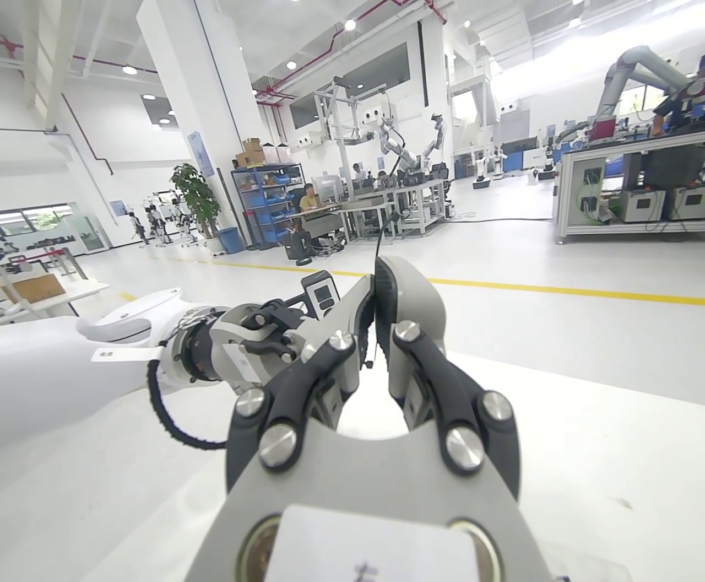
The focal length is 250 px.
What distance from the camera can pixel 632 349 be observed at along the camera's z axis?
1.24 m

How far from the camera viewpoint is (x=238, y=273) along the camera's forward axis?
12.180 ft

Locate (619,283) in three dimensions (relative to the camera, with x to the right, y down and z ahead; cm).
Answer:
(178.2, 8.0, 177.7)

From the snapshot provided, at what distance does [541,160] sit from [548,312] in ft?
19.38

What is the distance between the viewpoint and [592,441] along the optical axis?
327 mm

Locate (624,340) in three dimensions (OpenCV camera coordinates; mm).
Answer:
(1330, 365, 1303)

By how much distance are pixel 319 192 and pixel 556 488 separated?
4.30m

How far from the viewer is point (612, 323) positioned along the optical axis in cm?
143.7

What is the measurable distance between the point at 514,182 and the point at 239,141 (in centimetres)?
621.5

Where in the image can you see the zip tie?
(377,242)

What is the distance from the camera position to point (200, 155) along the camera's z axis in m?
4.46

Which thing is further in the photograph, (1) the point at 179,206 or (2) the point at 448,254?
(1) the point at 179,206

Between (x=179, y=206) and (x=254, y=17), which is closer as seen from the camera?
(x=254, y=17)

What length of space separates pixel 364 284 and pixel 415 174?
4.17m

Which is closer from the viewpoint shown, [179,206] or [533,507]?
[533,507]

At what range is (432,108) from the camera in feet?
19.06

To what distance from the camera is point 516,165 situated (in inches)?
245.04

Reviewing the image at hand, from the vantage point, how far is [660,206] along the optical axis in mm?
2200
